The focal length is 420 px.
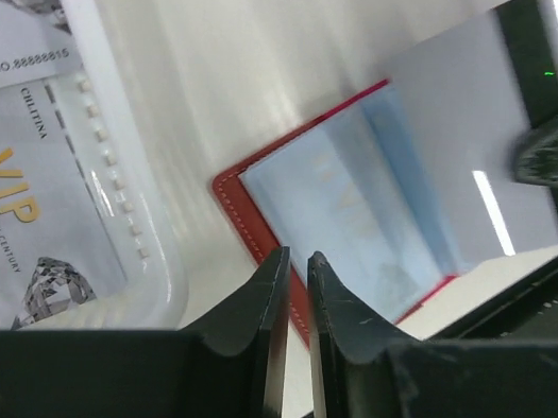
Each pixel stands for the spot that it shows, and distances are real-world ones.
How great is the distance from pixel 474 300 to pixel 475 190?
92 millimetres

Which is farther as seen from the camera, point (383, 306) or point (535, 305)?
point (535, 305)

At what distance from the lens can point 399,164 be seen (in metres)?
0.190

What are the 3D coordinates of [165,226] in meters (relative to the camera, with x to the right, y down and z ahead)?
(-0.046, 0.007, 0.170)

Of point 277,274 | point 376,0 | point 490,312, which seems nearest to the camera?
point 277,274

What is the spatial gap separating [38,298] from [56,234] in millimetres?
25

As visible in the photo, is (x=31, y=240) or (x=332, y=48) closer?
(x=31, y=240)

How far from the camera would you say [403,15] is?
0.633 feet

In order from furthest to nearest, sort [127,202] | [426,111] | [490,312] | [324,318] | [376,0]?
[490,312] → [376,0] → [127,202] → [426,111] → [324,318]

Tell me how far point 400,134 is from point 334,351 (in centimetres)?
14.8

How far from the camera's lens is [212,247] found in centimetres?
17.6

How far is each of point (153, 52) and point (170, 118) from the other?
1.04 inches

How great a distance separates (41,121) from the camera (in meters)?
0.156

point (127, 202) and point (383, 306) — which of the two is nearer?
point (127, 202)

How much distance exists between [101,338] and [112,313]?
14.5 cm

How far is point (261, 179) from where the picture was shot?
0.566ft

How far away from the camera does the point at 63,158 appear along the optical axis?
159 mm

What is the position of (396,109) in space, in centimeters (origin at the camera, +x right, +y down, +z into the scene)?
(5.4, -4.5, 18.8)

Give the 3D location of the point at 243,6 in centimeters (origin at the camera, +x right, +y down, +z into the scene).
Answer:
(-1.5, -8.5, 17.4)

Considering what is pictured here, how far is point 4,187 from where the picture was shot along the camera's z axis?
0.500 feet

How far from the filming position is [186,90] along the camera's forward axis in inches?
6.68

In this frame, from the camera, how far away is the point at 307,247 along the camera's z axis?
0.596 ft

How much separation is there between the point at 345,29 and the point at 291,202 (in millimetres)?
83
